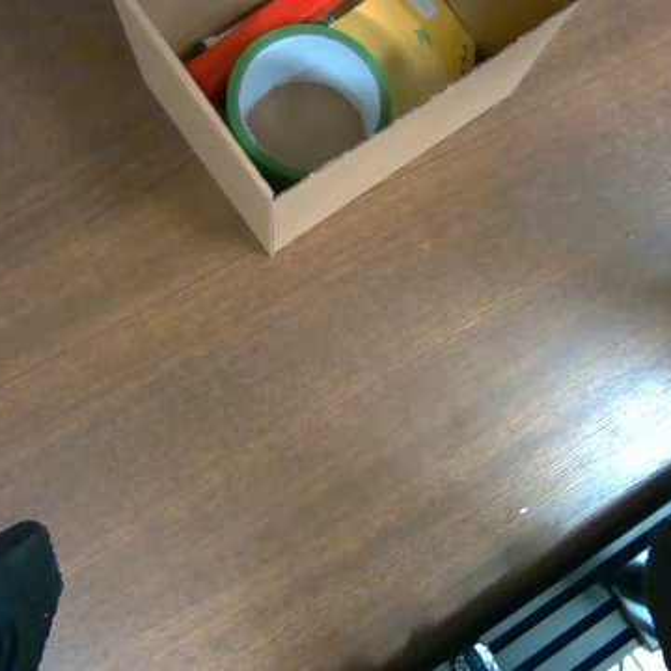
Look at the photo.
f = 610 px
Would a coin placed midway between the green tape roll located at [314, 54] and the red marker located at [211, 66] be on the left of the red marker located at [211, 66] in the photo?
no

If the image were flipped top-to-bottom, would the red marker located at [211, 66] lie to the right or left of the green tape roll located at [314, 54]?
left

